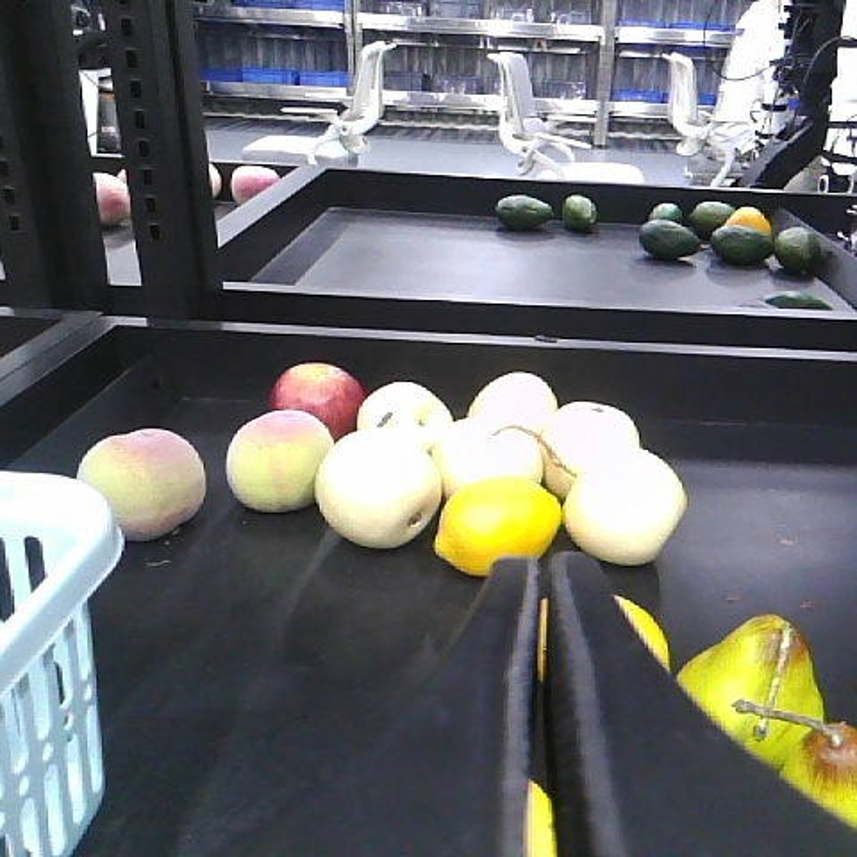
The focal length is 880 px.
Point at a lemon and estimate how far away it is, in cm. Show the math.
Pixel: (500, 516)
Endpoints: (434, 545), (558, 499)
Apparent span = √((558 - 434)² + (545 - 499)²) = 132 px
Actual span ≈ 9.0 cm
Depth = focal length · actual span / apparent span = 880 · 9.0 / 132 = 60.0 cm
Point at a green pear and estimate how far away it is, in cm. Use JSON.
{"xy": [763, 665], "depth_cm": 41.7}
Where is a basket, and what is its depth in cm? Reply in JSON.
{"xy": [45, 534], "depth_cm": 38.1}
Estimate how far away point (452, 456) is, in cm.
63.6
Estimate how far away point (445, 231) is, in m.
1.459
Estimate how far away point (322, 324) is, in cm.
91.8
